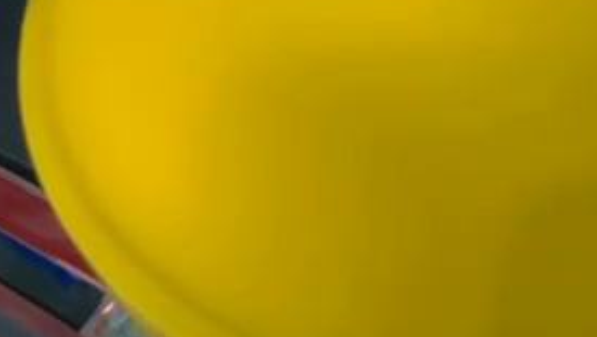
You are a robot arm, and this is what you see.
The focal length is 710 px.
Input: Report the depth difference of the point at (x=74, y=314) with respect to the point at (x=7, y=29). I need it in centimetres. Leave out the unit.
Output: 32.5
Input: What depth would a depth sensor at the camera report for the point at (x=27, y=179)? I need it in centimetres. Leave out the unit.
Output: 40.5
Input: Does the point at (x=5, y=118) fall at a range of less than 60 cm from the camera?
Output: yep
